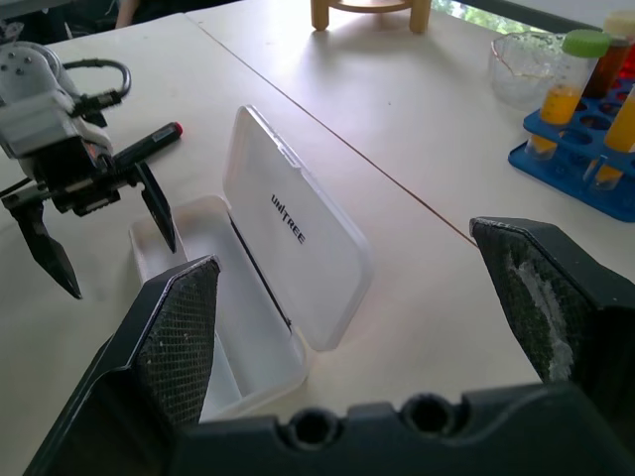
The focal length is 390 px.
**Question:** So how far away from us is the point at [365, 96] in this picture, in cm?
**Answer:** 51.5 cm

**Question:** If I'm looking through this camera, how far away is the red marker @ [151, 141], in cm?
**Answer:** 42.3 cm

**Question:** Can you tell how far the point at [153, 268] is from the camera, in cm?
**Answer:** 30.8 cm

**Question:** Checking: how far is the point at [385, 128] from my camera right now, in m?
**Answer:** 0.462 m

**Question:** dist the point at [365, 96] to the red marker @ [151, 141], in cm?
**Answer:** 27.6 cm

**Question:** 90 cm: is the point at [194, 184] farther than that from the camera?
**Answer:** nope

